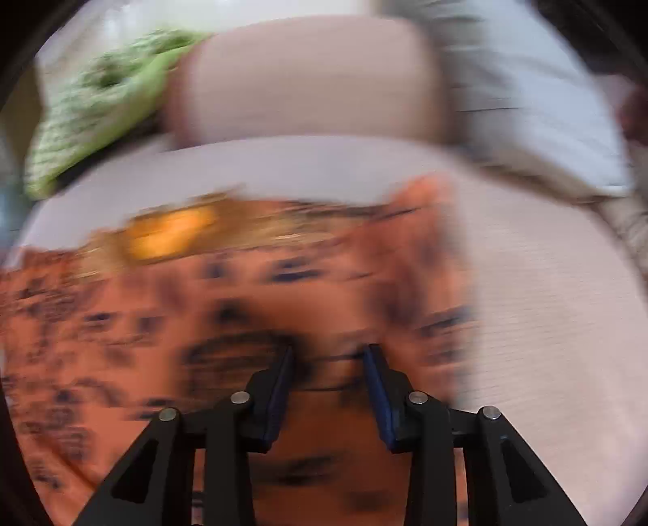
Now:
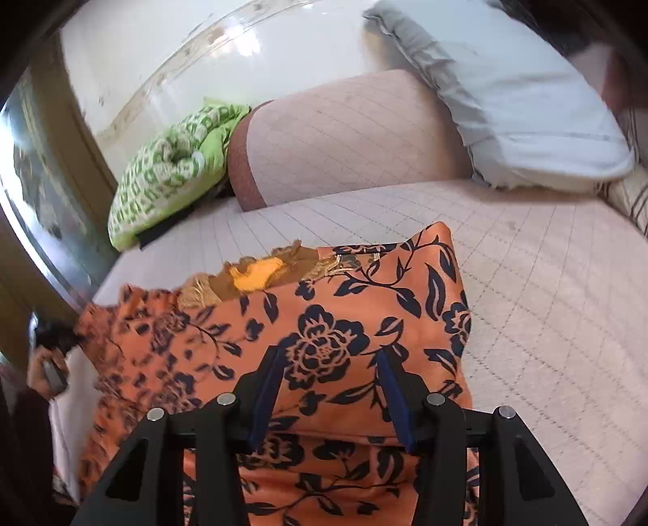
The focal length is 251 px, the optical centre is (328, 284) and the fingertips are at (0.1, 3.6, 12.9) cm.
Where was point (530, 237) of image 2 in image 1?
[527, 231]
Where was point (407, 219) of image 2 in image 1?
[383, 178]
